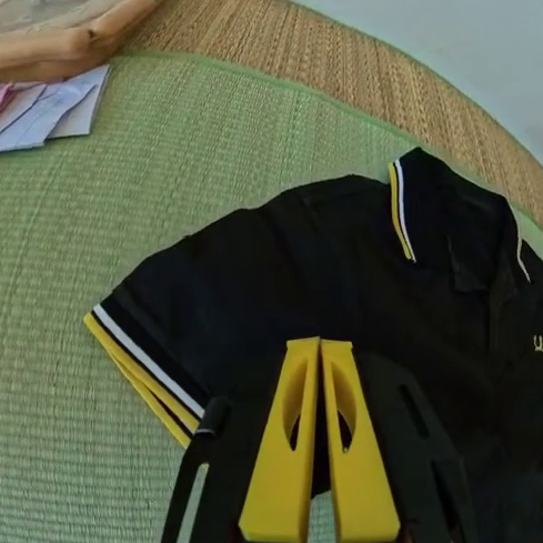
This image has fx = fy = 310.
Any idea how far pixel column 369, row 217 is from pixel column 88, row 495? (in centimetres) Tell me briefly.
=> Around 30.1 cm.
camera to pixel column 341, row 299 distance pls
(in centimetres) Tell me briefly.
=> Maybe 23.5 cm.
Is pixel column 390, row 274 further back in the scene than pixel column 157, row 303? Yes or no?
=> yes
what is distance between pixel column 482, row 410 and pixel column 341, row 299
(in centimetres) Answer in a sentence.
=> That's roughly 19.5 cm.
How much distance separates the camera from pixel column 162, row 340? (in centimetres) Answer in a sentence.
=> Pixel column 162, row 340 sits about 18.5 cm away.
What distance separates pixel column 390, row 274 from pixel column 162, row 340? (in centimetres) Tell me briefly.
=> Approximately 18.9 cm.
